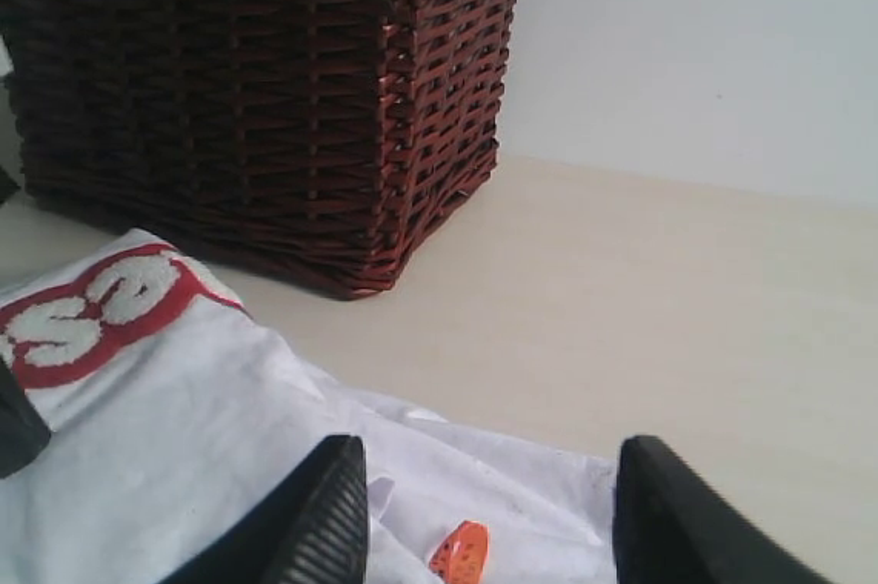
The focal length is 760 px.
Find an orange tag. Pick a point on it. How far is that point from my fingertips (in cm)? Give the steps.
Where the fingertips would meet: at (486, 480), depth ≈ 12.0 cm
Orange tag: at (457, 558), depth ≈ 30.0 cm
Forward = object depth - fingertip depth = 30.0 - 12.0 = 18.0 cm
Right of the fingertips ≈ -1.2 cm
Down from the fingertips ≈ 7.8 cm
Distance = √(forward² + right² + down²) = √(18.0² + (-1.2)² + 7.8²) = 19.7 cm
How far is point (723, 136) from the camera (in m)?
0.633
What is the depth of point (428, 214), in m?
0.505
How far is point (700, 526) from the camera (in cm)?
8.8
